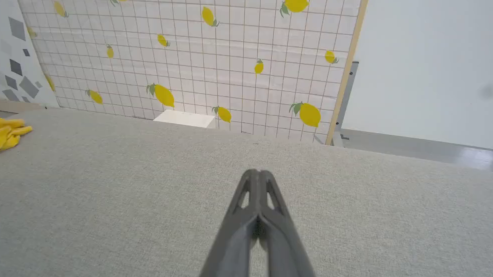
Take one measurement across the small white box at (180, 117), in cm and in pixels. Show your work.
Actual size ≈ 23.8 cm
Edges: (160, 115), (216, 122)
Size in pixels = sqrt((216 - 160)^2 + (122 - 115)^2) = 56 px
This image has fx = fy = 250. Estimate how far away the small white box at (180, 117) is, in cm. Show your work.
Distance = focal length * actual size / size in pixels = 250 * 23.8 / 56 = 106.2 cm
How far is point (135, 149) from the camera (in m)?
0.397
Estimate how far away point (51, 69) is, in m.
1.071
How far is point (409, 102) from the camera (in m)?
1.002
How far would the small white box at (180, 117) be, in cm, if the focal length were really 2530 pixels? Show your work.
Distance = focal length * actual size / size in pixels = 2530 * 23.8 / 56 = 1075.2 cm
